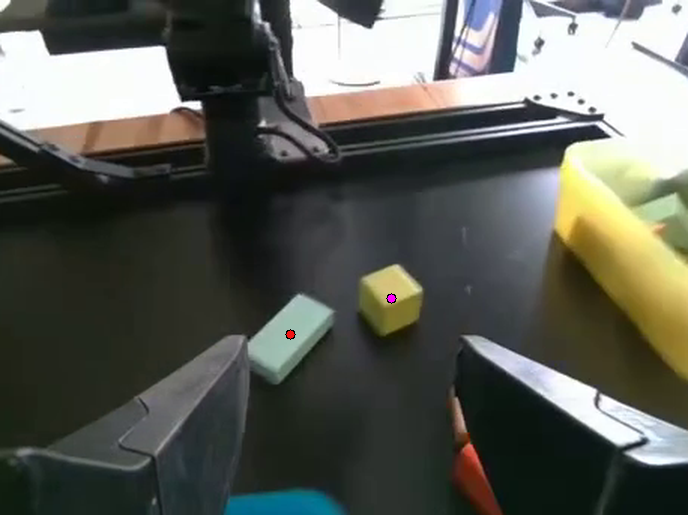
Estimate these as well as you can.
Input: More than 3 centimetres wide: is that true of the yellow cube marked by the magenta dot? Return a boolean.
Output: True
